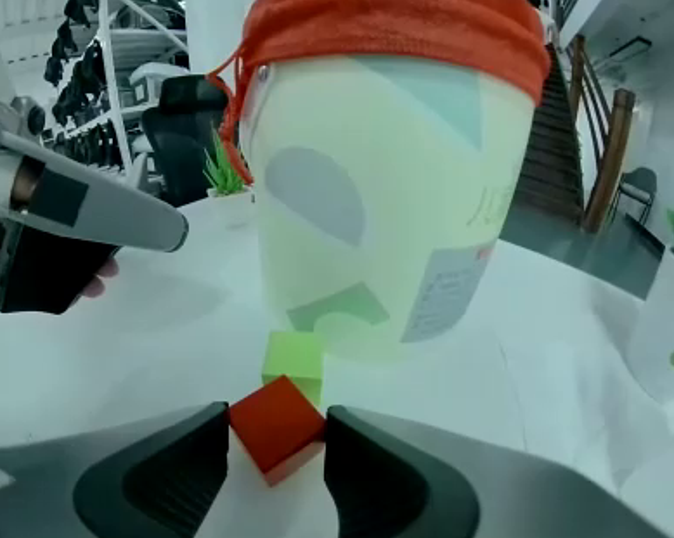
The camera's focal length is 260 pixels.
> How far is the red block at (274, 428) from where the picture was taken? Use millimetres.
About 98 millimeters
> What's the range from the camera to the surface at (108, 376)? Use millimetres.
About 124 millimeters
> I want to know how far the surface at (349, 196) is from the camera. Use millimetres.
About 112 millimeters
> whats closer to the camera the surface at (123, 275) or the surface at (252, 89)
The surface at (252, 89)
> As seen in the photo, which lies farther from the camera: the surface at (70, 85) or the surface at (309, 57)?
The surface at (70, 85)
